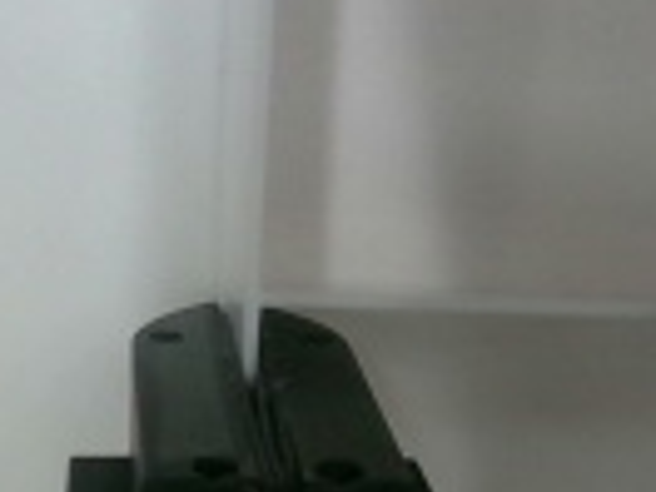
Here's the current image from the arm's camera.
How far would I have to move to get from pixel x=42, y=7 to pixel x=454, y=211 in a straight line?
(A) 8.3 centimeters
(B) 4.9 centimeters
A

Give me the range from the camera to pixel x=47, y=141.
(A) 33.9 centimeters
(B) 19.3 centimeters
B

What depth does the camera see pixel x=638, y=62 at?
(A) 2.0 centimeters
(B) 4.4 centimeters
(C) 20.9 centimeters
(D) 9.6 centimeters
C

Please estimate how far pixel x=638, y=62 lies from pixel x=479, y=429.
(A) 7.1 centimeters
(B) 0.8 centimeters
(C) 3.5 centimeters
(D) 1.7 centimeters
A

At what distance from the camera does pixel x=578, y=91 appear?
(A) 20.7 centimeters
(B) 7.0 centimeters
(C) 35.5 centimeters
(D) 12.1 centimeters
A

